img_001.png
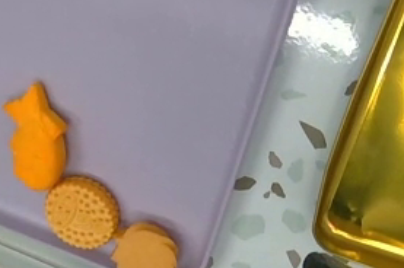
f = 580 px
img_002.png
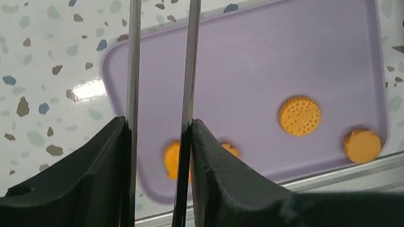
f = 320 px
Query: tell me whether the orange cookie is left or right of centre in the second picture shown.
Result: right
